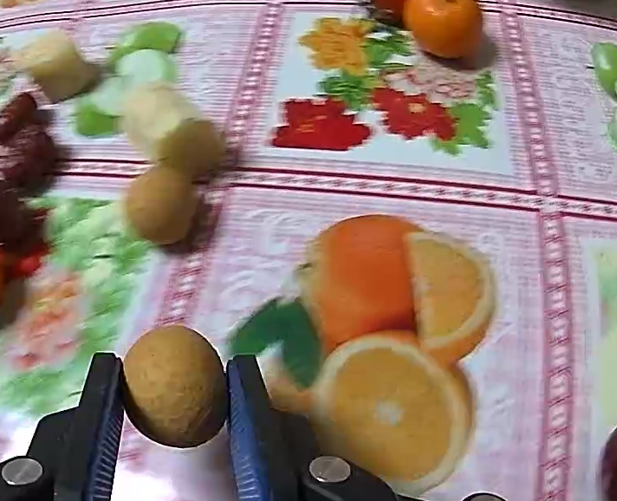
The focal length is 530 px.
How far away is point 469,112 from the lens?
208mm

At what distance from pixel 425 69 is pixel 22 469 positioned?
0.214 m

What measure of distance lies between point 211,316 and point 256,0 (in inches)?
7.15

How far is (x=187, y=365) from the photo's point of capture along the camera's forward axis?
0.110m

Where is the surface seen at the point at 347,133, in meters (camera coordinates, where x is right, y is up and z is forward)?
(0.016, 0.045, 0.206)

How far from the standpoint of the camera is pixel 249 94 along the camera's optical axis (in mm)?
224

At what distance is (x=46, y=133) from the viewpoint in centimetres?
20.3

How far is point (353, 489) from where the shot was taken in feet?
0.265

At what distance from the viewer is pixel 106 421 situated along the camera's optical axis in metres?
0.092

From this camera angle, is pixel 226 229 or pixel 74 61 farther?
pixel 74 61

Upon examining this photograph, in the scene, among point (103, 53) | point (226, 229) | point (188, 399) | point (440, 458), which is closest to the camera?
point (188, 399)

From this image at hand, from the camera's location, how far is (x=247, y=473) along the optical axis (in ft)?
0.295

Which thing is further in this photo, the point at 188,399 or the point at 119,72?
the point at 119,72

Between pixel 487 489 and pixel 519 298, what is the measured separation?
60 millimetres

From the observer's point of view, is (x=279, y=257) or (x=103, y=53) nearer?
(x=279, y=257)

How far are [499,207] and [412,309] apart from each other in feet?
0.170

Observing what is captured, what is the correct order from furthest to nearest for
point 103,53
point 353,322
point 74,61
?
point 103,53
point 74,61
point 353,322

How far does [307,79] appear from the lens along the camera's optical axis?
0.225 metres

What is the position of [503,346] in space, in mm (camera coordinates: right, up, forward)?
(61, -29, 154)

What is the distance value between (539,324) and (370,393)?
2.30 inches

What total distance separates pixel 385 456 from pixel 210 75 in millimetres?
178

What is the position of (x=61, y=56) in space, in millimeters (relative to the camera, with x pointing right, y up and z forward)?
(-114, 93, 222)

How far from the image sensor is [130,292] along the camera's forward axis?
0.570 ft
